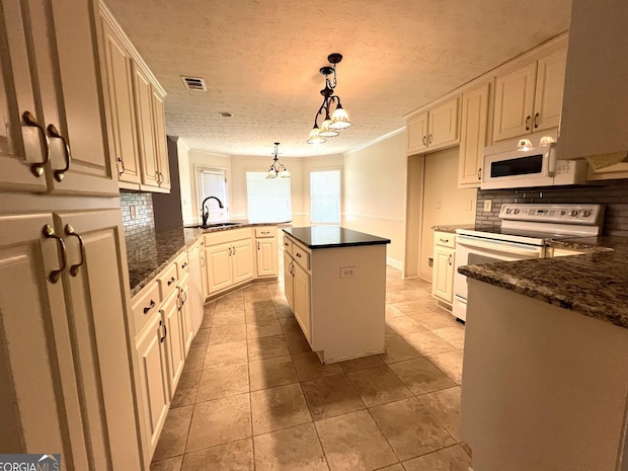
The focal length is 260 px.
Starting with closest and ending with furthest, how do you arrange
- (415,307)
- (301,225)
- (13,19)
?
(13,19) < (415,307) < (301,225)

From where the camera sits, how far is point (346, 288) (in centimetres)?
204

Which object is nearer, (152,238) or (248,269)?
(152,238)

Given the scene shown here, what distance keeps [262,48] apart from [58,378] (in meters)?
2.21

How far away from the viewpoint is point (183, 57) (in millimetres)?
2038

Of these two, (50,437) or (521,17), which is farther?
(521,17)

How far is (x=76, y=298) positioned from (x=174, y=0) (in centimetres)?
172

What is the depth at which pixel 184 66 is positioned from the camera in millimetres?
2169

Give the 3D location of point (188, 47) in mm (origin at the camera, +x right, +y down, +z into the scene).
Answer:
(-928, -1395, 1911)

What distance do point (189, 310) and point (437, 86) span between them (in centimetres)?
322

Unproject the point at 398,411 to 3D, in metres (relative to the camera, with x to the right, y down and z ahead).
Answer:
(0.51, 1.07, 1.57)

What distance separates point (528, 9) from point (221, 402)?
3.14 m

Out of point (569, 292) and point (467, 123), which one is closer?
point (569, 292)

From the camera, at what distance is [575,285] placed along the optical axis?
801mm

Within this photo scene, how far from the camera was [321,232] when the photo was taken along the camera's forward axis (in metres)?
2.58

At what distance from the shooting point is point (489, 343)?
0.94 m

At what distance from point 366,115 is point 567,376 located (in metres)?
3.49

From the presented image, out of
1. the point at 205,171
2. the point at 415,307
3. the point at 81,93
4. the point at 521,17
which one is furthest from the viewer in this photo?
the point at 205,171

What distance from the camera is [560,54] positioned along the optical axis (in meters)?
1.95

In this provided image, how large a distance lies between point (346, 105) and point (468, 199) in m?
1.92

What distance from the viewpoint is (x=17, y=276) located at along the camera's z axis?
1.62ft

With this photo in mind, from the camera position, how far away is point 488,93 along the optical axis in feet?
8.25

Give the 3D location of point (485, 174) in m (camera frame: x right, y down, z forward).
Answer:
(1.66, -0.59, 2.52)
